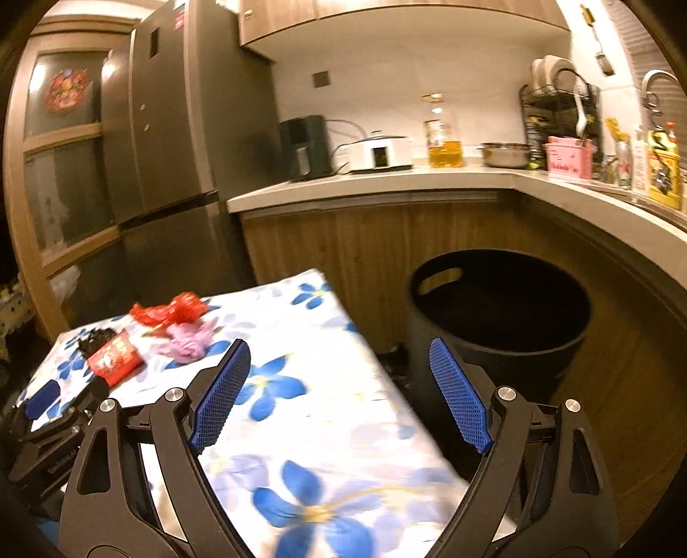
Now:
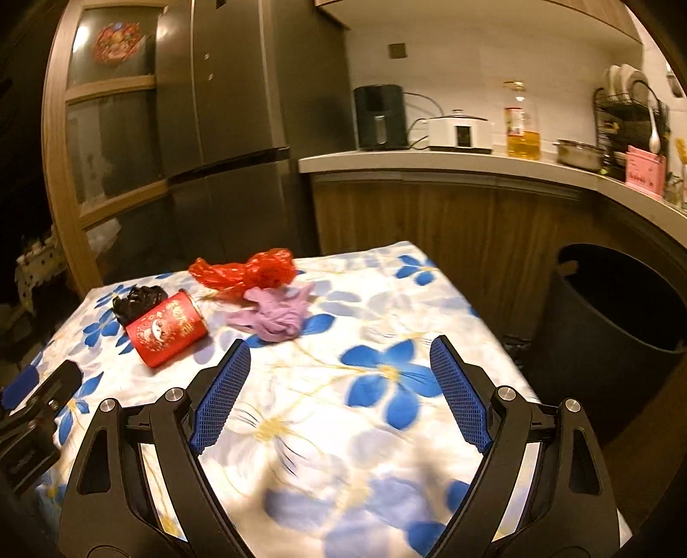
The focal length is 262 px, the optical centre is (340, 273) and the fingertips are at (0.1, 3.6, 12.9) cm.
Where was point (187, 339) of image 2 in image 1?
[129, 365]
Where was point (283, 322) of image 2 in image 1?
[188, 348]
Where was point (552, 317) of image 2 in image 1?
[408, 329]
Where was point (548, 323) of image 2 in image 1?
[407, 336]
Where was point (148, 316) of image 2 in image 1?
[101, 350]
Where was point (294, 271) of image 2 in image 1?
[204, 308]
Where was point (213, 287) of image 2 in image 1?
[149, 325]
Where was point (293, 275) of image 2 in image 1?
[202, 312]
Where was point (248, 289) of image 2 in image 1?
[169, 325]
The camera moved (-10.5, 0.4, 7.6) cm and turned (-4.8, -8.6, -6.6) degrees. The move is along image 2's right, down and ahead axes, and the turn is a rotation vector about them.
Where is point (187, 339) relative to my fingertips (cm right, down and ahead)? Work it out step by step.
Same point in image 1: (129, 365)
Lens distortion: too large to triangulate
Depth ≈ 23.3 cm
Right of the camera ≈ -15.9 cm
Down from the camera ≈ 6.9 cm
Offset = (right, down, depth) - fingertips = (-15.9, 6.9, 23.3) - (0.1, 3.6, 12.9) = (-16.0, 3.3, 10.4) cm
Between the fingers? no
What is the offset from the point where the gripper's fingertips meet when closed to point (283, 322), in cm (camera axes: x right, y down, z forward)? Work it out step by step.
Same point in image 1: (188, 348)
Lens distortion: too large to triangulate
Depth ≈ 24.6 cm
Right of the camera ≈ -5.5 cm
Down from the camera ≈ 4.8 cm
Offset = (right, down, depth) - fingertips = (-5.5, 4.8, 24.6) - (0.1, 3.6, 12.9) = (-5.6, 1.2, 11.7) cm
Between the fingers? no
